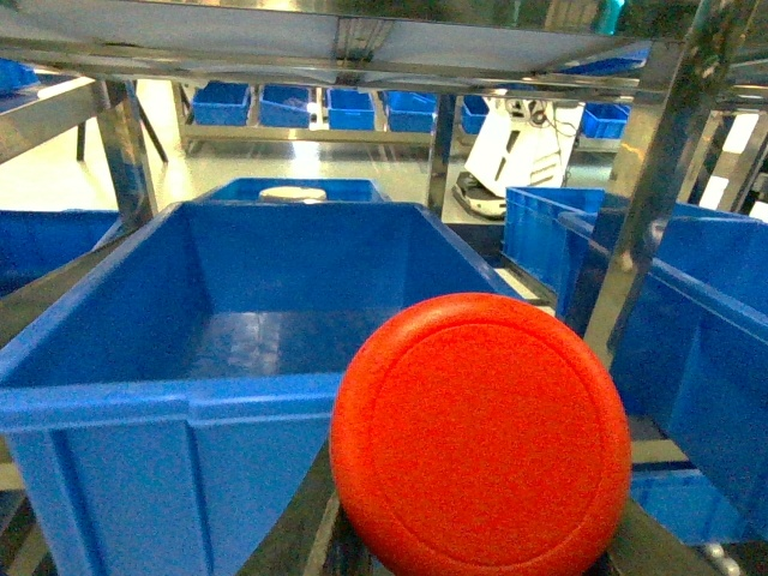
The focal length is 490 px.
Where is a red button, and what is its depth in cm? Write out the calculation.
Location: (480, 436)
Opposite edges: (330, 434), (629, 434)
Size in the image = 629 - 330 = 299 px
Physical size: about 4.0 cm
Depth = focal length * physical size / size in the image = 490 * 4.0 / 299 = 6.6 cm
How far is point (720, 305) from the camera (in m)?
0.413
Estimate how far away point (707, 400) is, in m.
0.443
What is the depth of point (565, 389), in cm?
6.3
